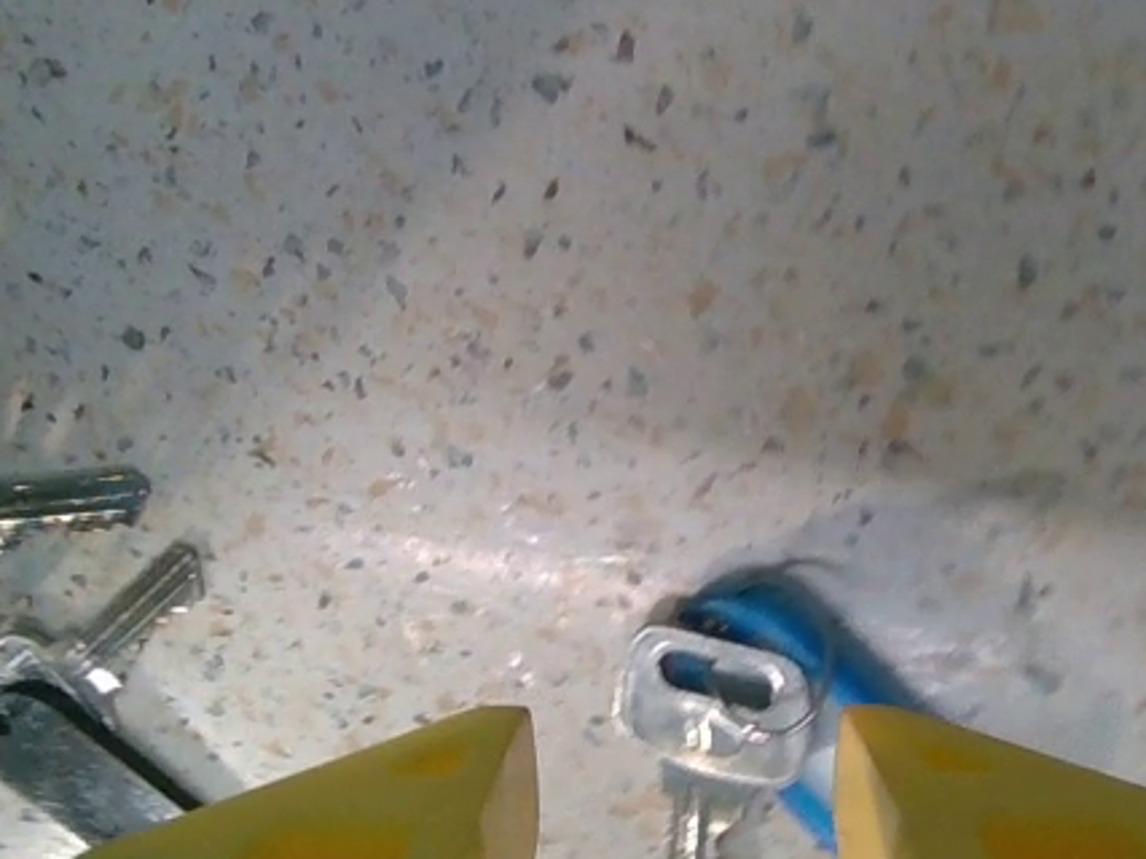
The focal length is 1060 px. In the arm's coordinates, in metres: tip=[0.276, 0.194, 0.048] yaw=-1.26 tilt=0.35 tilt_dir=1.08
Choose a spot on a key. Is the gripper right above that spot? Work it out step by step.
Key: pixel (715, 707)
Where the gripper would land: (758, 590)
Gap right in the image ≈ -0.005 m
Gap up in the image ≈ -0.016 m
Image right, in the arm's axes = (cos(yaw), sin(yaw)) = (cos(-1.26), sin(-1.26)) = (0.306, -0.952)
Image up, in the arm's axes = (-sin(yaw), cos(yaw)) = (0.952, 0.306)
Move = gap right × image right + gap up × image up = -0.005 × (0.306, -0.952) + (-0.016) × (0.952, 0.306) = (-0.017, 0.000) m
New position = tip + move = (0.276, 0.194) + (-0.017, 0.000) = (0.259, 0.194) m
Distance to move = √((-0.017)² + 0.000²) = 0.017 m
Lined up (within 0.02 m)? 0.017 < 0.02, so yes
